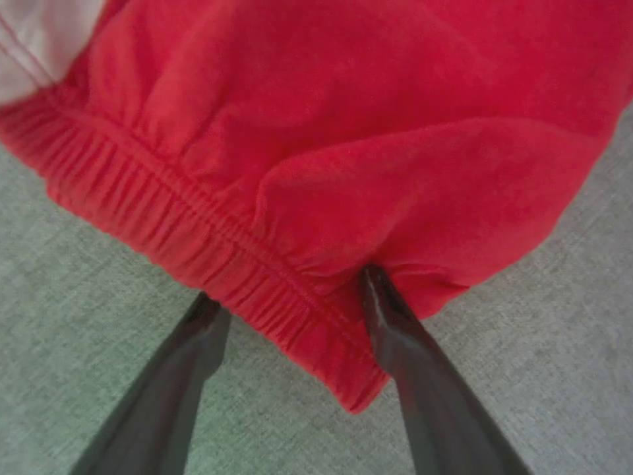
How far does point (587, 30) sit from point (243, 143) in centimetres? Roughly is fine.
11
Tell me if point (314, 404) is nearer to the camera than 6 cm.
nope
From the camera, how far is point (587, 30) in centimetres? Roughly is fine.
10
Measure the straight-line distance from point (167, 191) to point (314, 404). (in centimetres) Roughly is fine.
8
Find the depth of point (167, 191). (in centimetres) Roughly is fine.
9
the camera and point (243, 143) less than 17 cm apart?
yep
